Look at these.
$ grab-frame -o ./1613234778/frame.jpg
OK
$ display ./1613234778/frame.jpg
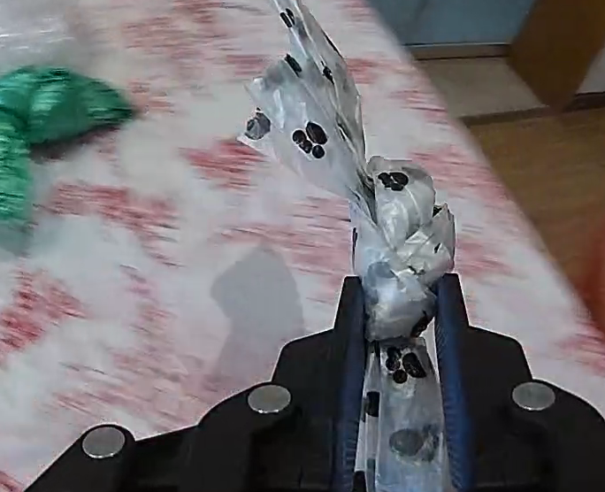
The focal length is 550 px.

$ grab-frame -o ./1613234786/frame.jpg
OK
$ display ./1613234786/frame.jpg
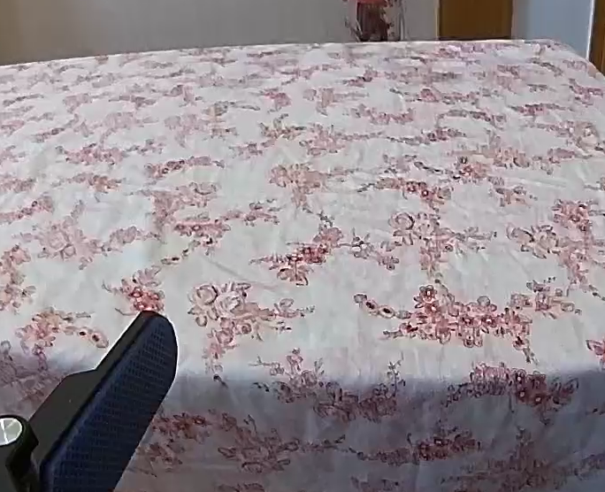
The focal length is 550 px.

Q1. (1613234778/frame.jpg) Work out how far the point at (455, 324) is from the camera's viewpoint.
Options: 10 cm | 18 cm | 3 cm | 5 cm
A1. 10 cm

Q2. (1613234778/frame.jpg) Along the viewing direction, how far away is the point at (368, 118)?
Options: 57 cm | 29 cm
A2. 29 cm

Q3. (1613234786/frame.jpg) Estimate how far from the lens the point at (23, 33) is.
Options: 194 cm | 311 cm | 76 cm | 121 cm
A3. 121 cm

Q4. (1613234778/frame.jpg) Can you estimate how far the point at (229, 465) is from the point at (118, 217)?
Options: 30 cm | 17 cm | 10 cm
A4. 17 cm

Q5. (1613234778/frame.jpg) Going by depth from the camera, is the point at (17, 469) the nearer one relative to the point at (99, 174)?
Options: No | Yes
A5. Yes

